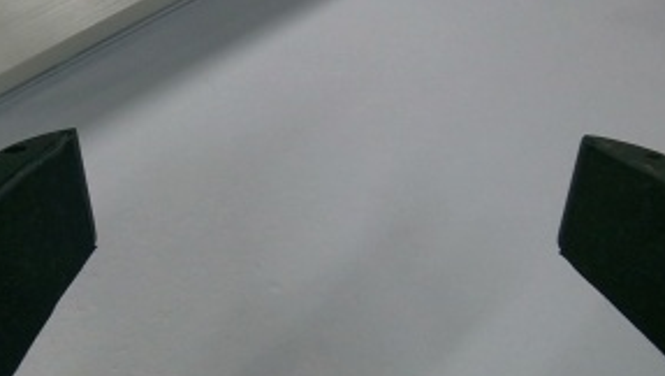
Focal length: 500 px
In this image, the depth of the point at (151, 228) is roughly 181 millimetres.
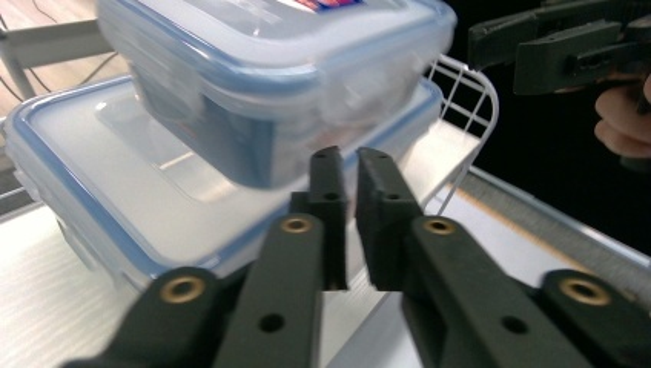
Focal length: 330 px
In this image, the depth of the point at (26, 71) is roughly 1317 millimetres.
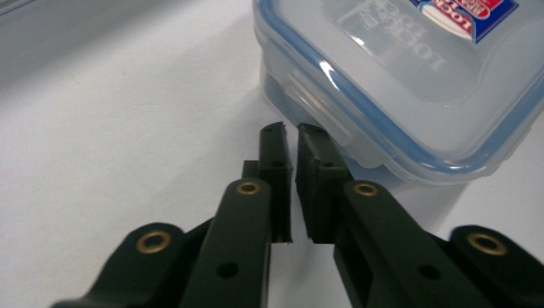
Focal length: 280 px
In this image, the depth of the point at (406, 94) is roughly 82 millimetres.
